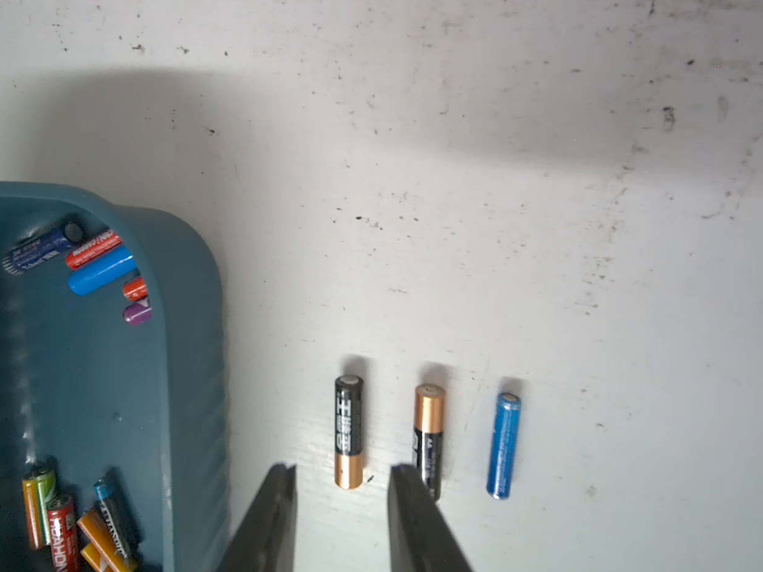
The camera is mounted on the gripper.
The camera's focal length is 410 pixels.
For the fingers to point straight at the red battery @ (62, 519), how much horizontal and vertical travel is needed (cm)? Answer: left by 16.1cm; down by 15.3cm
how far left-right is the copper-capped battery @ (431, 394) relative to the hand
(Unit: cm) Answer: right by 4.3cm
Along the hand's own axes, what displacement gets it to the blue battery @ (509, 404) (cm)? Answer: right by 7.6cm; down by 4.7cm; forward by 7.1cm
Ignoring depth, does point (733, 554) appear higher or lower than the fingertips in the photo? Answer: lower
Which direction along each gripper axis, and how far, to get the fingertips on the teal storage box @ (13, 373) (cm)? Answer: left by 19.3cm; down by 8.3cm; forward by 12.8cm
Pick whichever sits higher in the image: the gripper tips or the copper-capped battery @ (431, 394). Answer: the copper-capped battery @ (431, 394)
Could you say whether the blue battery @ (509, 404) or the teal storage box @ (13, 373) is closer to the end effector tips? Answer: the blue battery
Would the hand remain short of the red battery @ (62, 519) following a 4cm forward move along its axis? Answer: yep
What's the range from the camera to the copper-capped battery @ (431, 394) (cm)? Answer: 18.6cm
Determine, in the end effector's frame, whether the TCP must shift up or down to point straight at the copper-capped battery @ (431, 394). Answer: down
